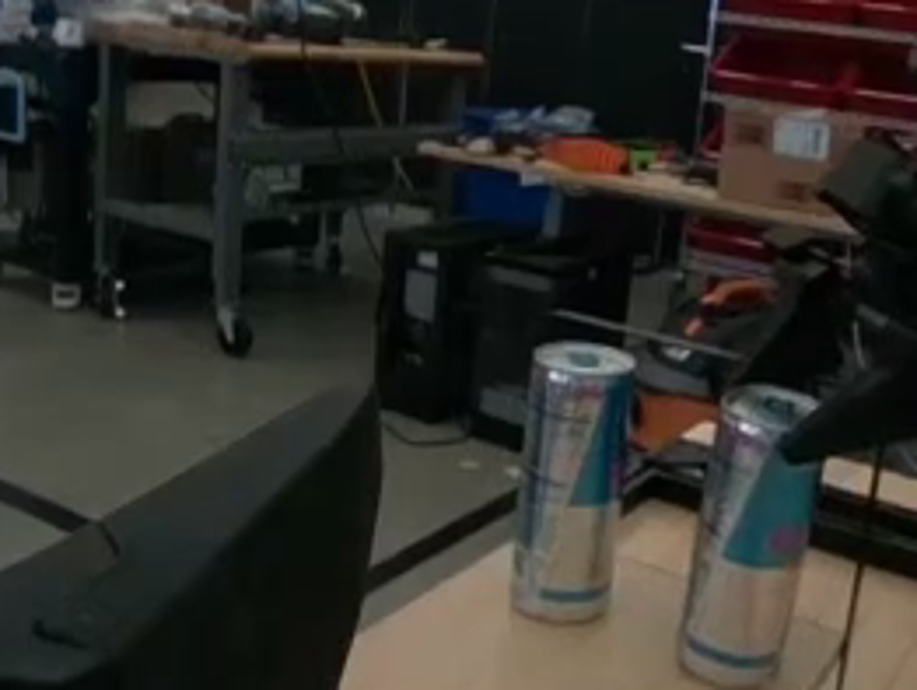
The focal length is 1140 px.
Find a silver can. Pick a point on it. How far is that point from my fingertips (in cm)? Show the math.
Where the fingertips would meet: at (731, 451), depth ~ 11.0 cm
Silver can: at (586, 376), depth ~ 55.7 cm
Ahead = object depth - fingertip depth = 55.7 - 11.0 = 44.7 cm
Right of the fingertips ~ -3.0 cm
Down from the fingertips ~ 4.2 cm
Distance = sqrt(ahead**2 + right**2 + down**2) = sqrt(44.7**2 + (-3.0)**2 + 4.2**2) = 45.0 cm
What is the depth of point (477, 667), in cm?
53.1
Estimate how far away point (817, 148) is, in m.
3.055
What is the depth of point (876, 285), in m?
0.531
